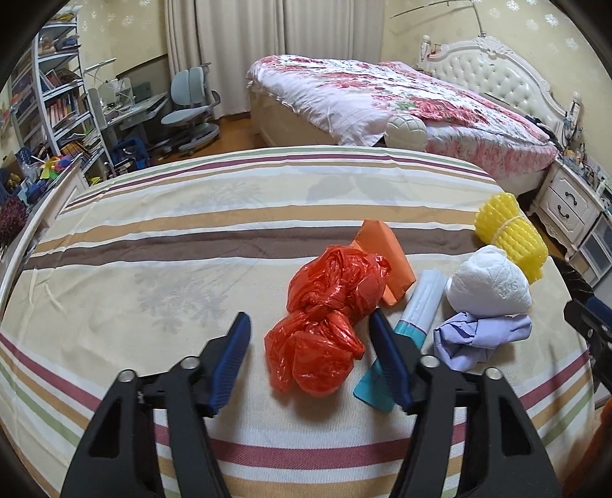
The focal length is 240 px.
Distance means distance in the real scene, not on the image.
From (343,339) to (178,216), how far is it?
0.20 metres

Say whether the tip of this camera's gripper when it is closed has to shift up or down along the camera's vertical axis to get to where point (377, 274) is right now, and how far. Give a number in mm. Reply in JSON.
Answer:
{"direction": "up", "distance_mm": 27}

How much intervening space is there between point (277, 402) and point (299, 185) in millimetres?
190

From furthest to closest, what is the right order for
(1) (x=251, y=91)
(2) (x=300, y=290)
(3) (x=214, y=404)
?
(1) (x=251, y=91) > (2) (x=300, y=290) > (3) (x=214, y=404)

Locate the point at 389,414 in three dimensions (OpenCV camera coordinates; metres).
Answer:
(0.042, 0.081, 0.097)

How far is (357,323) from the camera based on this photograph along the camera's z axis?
0.347ft

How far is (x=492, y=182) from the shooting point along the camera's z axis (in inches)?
10.09

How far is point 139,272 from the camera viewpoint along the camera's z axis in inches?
6.22

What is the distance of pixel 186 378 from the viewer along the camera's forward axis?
0.06m

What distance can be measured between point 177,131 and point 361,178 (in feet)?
8.36

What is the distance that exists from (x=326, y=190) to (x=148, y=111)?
1.90 metres

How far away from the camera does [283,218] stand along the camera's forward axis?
0.634 ft

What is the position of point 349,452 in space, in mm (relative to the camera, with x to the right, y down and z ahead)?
(20, 96, 85)

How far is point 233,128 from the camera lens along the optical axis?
204.5 centimetres

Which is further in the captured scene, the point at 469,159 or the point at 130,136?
the point at 130,136

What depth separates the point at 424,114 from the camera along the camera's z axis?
17.60 inches

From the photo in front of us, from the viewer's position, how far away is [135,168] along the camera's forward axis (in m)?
1.16

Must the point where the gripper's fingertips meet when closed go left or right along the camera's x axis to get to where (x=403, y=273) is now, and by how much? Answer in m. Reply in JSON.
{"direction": "right", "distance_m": 0.058}

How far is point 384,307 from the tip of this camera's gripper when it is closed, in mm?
48

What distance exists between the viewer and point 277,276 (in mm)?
155

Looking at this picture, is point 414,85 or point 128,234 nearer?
point 128,234

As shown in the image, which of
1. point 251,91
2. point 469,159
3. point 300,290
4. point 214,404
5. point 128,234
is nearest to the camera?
point 214,404

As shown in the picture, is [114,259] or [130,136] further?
[130,136]

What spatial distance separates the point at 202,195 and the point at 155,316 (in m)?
0.14

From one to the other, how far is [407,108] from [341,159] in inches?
14.99

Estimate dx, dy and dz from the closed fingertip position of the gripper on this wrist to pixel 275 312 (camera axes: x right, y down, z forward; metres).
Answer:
(-0.020, -0.002, 0.008)

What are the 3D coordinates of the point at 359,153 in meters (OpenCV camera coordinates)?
(0.065, -0.135, 0.277)
